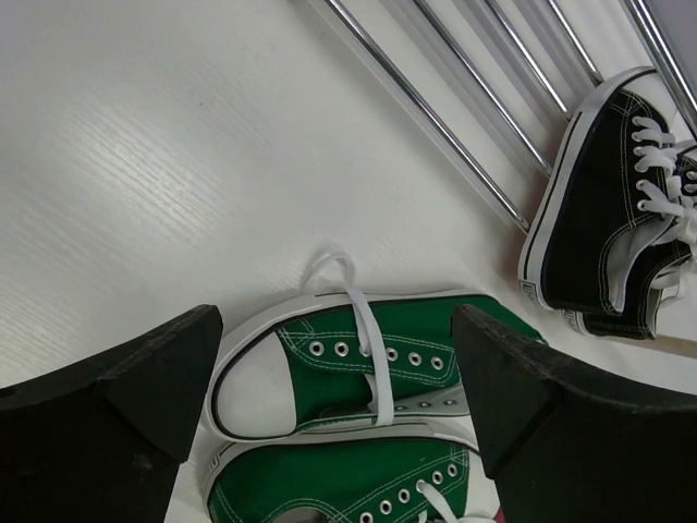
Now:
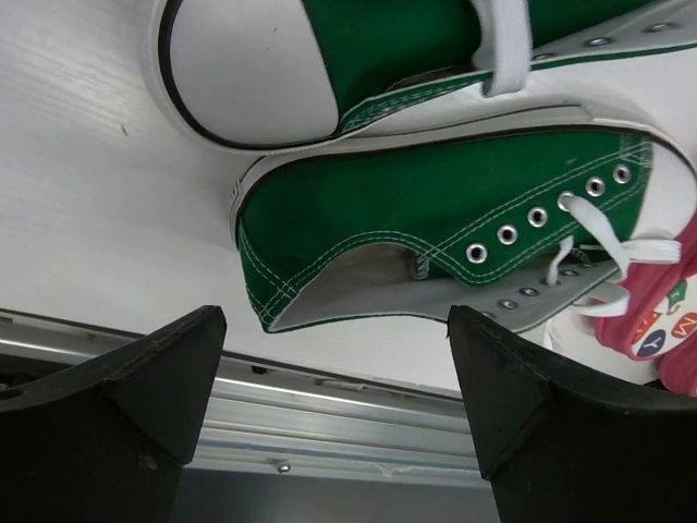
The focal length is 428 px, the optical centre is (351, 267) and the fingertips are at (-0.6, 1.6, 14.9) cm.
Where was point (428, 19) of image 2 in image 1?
[346, 385]
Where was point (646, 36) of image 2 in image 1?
[445, 406]
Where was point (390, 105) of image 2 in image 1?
[325, 424]
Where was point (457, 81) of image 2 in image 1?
[360, 417]
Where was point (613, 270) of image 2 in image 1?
out of view
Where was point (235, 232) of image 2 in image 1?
[209, 495]
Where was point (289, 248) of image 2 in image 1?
[252, 506]
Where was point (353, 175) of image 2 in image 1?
[293, 458]
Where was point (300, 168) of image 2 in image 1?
[262, 449]
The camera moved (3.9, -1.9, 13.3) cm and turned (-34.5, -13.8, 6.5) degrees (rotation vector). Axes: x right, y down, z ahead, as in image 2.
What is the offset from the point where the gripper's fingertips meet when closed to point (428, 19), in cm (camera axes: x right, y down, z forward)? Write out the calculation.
In image 1: (346, 385)
Lens distortion: small
With the camera's turn undone = (346, 385) rotated by (34.5, 13.8, -6.5) degrees = (454, 111)
Disparity in y = 111 - 19 = 92 px
Pixels from centre = 111 - 267 = -156 px
Depth = (focal length · move down - pixels from centre · move ahead) / disparity = (428 · (-1.9) - (-156) · 13.3) / 92 = (-813.2 - (-2074.8)) / 92 = 1261.6 / 92 = 13.7 cm
Right of the camera ≈ 2.5 cm
Down from the camera ≈ -8.1 cm
From the fingertips = (right, down, depth) - fingertips = (2.5, -8.1, 13.7) - (-0.6, 1.6, 14.9) = (3.1, -9.7, -1.2) cm
Between the fingers? no
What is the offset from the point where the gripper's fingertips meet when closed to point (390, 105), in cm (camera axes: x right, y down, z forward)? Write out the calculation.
In image 1: (325, 424)
Lens distortion: small
With the camera's turn undone = (325, 424) rotated by (34.5, 13.8, -6.5) degrees = (434, 153)
Disparity in y = 153 - 105 = 48 px
Pixels from centre = 153 - 267 = -114 px
Depth = (focal length · move down - pixels from centre · move ahead) / disparity = (428 · (-1.9) - (-114) · 13.3) / 48 = (-813.2 - (-1516.2)) / 48 = 703 / 48 = 14.6 cm
Right of the camera = (x - centre x) · depth / focal length = (390 - 351) · 14.6 / 428 = 1.3 cm
Down from the camera = (y - centre y) · depth / focal length = (105 - 267) · 14.6 / 428 = -5.5 cm
From the fingertips = (right, down, depth) - fingertips = (1.3, -5.5, 14.6) - (-0.6, 1.6, 14.9) = (1.9, -7.1, -0.3) cm
Between the fingers? no
